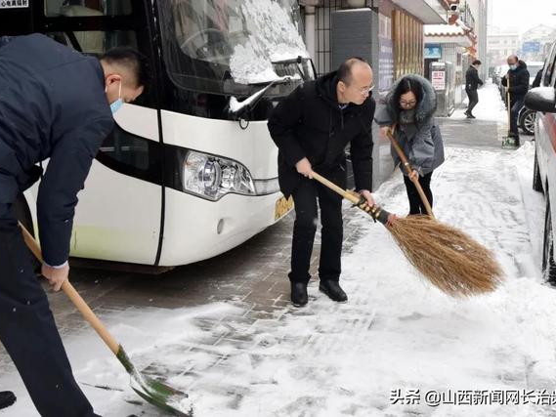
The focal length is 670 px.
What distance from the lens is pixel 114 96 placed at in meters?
2.84

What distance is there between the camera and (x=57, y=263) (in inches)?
107

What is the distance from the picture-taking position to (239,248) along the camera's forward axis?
6010mm

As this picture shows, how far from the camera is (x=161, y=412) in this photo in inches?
128

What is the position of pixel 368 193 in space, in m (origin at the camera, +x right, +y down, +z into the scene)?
(0.61, -0.10, 4.52)

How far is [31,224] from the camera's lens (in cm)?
457

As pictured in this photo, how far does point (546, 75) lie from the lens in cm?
767

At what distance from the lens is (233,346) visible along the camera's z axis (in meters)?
3.96

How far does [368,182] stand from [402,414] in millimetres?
1907

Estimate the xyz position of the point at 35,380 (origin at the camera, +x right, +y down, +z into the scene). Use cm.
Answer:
(-97, 69, 269)

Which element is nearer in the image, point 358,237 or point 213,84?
point 213,84

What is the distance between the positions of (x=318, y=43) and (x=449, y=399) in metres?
6.05

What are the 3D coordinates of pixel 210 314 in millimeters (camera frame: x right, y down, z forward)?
(-446, 704, 4444)

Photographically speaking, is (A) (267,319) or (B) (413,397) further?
(A) (267,319)

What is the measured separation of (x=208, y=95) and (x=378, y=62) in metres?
4.52

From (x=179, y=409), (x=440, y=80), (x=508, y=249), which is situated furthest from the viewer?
(x=440, y=80)

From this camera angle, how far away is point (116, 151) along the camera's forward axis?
4.28 metres

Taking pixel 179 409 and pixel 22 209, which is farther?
pixel 22 209

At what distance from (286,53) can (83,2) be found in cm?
179

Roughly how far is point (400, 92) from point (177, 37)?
2.15 metres

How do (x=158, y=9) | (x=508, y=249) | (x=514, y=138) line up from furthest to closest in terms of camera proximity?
(x=514, y=138) → (x=508, y=249) → (x=158, y=9)

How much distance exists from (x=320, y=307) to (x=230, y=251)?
1.53m

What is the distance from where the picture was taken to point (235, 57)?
186 inches
